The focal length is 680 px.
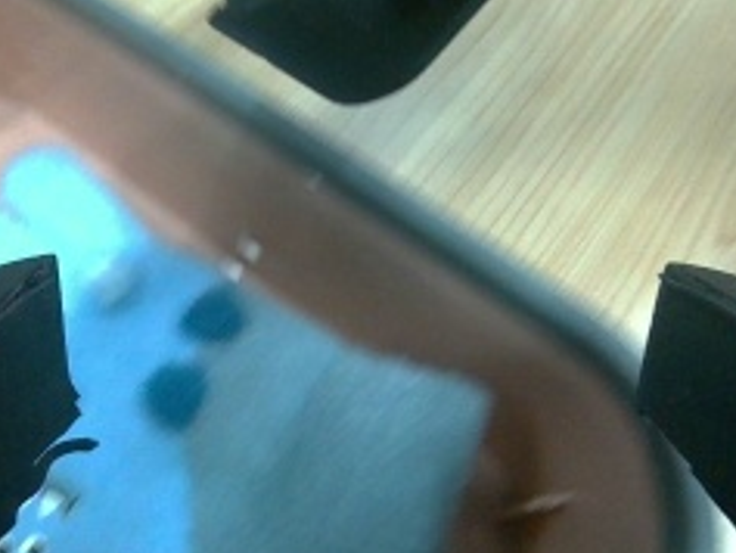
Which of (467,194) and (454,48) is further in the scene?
(454,48)

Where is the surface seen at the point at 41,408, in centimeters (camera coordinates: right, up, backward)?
(-4.2, -1.7, -8.4)

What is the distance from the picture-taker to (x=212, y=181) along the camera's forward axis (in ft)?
0.58

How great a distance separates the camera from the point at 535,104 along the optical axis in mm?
251

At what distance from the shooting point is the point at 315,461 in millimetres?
140

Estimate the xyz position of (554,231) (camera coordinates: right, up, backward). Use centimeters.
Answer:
(6.0, 1.5, -23.0)

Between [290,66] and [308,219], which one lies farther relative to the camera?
[308,219]

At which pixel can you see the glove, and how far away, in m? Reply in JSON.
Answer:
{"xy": [256, 442], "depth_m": 0.139}

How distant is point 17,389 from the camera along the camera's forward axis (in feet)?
0.26

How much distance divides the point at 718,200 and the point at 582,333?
0.474 feet

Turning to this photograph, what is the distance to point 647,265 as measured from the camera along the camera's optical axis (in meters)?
0.23

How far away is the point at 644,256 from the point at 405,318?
0.354 ft

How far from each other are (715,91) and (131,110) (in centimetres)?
20.5

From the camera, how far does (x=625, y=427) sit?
0.12 metres

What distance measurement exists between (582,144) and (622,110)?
22 mm

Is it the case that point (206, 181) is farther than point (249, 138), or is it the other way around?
point (206, 181)

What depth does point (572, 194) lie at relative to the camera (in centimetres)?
23.6

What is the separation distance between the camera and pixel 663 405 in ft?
0.32
